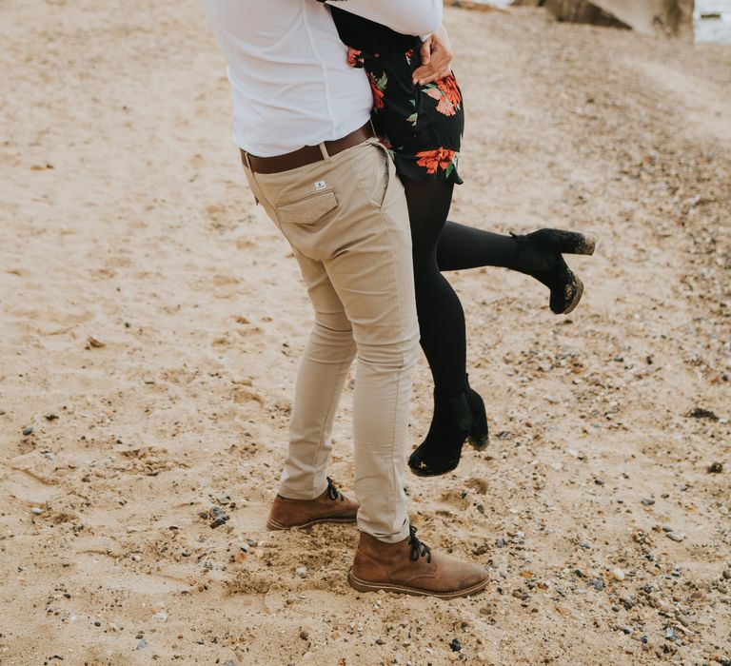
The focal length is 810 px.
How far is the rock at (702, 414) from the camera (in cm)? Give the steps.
Endpoints: (689, 411), (718, 417)
Real span ≈ 12.8 cm
Span in pixels = √((718 - 689)² + (417 - 411)²) = 30 px
Depth = focal length · real span / span in pixels = 810 · 12.8 / 30 = 345.6 cm
